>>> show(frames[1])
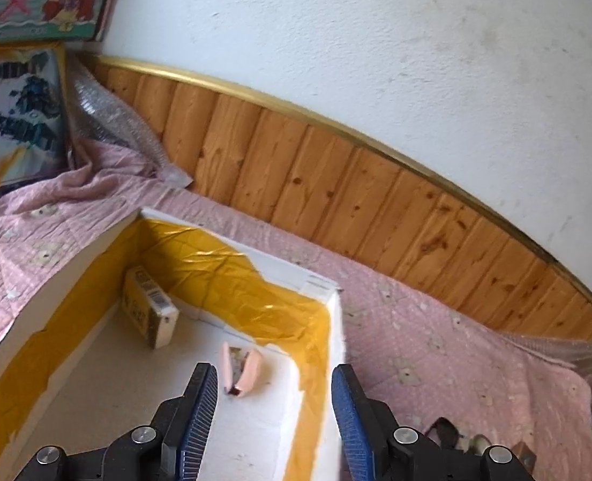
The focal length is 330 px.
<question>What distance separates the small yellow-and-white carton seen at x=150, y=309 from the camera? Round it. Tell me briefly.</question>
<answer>Estimated at 12 inches.</answer>
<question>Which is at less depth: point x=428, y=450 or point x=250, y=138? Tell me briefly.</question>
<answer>Going with point x=428, y=450.</answer>
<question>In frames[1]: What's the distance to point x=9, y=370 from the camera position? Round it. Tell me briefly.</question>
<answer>About 6 inches from the camera.</answer>
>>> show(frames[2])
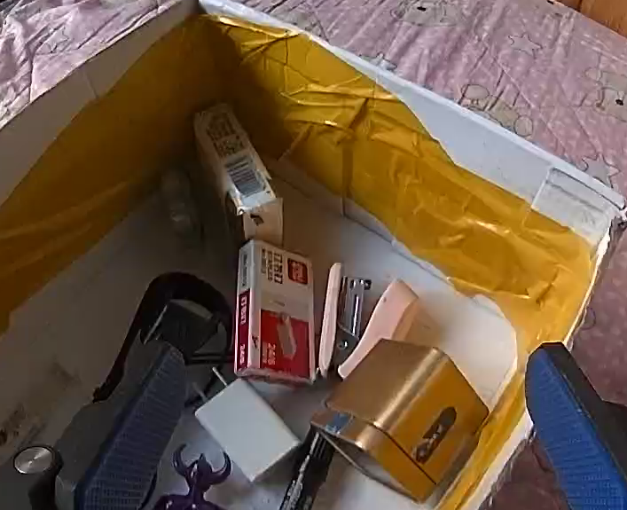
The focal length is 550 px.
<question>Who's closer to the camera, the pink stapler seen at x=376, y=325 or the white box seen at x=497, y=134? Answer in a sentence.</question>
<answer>It looks like the white box is nearer.</answer>
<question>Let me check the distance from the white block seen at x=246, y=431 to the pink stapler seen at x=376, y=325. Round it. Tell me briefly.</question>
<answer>Best guess: 3 inches.</answer>
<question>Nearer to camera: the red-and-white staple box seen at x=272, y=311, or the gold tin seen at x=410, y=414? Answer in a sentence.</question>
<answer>The gold tin is closer.</answer>
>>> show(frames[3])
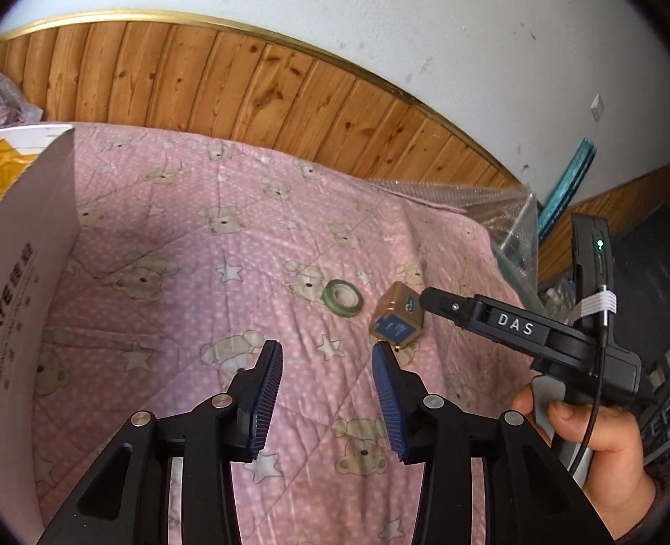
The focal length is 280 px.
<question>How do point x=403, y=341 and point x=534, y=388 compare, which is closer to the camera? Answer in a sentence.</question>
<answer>It's point x=534, y=388.</answer>
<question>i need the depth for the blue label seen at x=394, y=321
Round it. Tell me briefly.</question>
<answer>Looks like 11 inches.</answer>
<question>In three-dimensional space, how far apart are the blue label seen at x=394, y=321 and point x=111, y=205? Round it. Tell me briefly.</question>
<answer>Somewhere around 14 inches.</answer>
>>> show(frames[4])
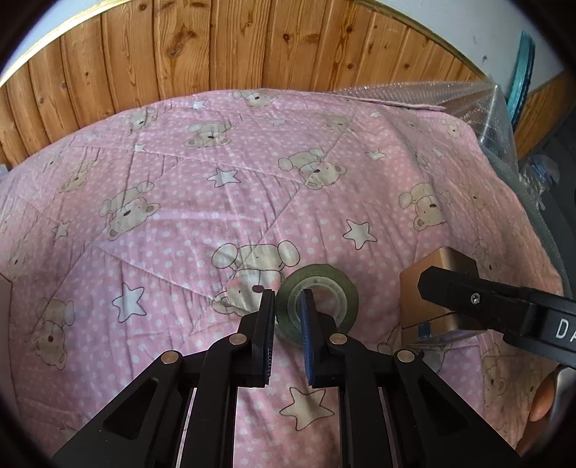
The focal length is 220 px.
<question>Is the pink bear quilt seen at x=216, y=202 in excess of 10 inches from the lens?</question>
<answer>no</answer>
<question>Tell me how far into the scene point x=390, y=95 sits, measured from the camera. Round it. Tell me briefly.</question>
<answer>Roughly 15 inches from the viewpoint.</answer>
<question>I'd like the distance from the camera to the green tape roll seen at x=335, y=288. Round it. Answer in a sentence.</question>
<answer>The green tape roll seen at x=335, y=288 sits about 5 inches away.</answer>
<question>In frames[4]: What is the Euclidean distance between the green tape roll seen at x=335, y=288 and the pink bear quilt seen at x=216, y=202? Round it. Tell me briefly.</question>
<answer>Somewhere around 4 inches.</answer>
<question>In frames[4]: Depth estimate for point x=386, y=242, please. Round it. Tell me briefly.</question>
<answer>Roughly 7 inches from the viewpoint.</answer>
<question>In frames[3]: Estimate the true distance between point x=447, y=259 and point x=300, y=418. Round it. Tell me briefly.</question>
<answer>Roughly 18 inches.</answer>
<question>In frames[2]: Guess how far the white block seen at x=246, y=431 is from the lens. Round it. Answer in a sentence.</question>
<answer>It's roughly 9 inches from the lens.</answer>
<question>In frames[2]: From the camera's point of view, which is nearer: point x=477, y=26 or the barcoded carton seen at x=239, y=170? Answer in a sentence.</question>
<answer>Pretty sure it's the barcoded carton seen at x=239, y=170.</answer>
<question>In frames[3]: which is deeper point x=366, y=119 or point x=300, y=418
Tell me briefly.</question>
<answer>point x=366, y=119</answer>
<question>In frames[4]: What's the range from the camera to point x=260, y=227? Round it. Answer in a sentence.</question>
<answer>I'd say 6 inches.</answer>
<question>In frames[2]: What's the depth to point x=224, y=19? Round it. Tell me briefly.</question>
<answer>Around 10 inches.</answer>
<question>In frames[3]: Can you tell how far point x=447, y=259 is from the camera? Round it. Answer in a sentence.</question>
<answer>It's 21 inches away.</answer>
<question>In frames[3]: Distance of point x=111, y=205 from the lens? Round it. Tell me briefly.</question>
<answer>Around 10 inches.</answer>
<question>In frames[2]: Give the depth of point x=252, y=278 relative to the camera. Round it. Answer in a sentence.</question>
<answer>I'd say 10 inches.</answer>
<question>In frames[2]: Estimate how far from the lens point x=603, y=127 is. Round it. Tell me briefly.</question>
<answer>Roughly 14 inches.</answer>
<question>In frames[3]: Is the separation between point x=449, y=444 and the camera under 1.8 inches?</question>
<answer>no</answer>
